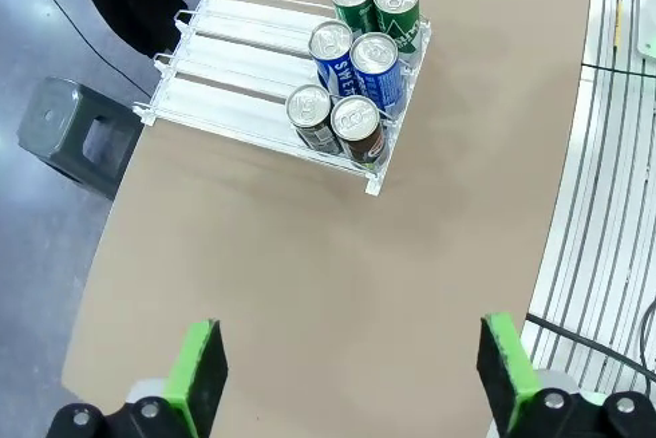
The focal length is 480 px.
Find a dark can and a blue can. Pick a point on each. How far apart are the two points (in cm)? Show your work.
Dark can: at (355, 118), depth ~ 50.8 cm
Blue can: at (375, 51), depth ~ 50.5 cm
Gap across the image ~ 7.6 cm
Depth gap = 50.8 - 50.5 = 0.3 cm
Straight-line distance = sqrt(gap across the image**2 + depth gap**2) = sqrt(7.6**2 + 0.3**2) = 7.6 cm
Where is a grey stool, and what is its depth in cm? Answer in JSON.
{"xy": [63, 111], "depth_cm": 132.0}
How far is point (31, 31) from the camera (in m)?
2.03
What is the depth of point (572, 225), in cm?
69.0
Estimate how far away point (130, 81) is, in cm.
180.6
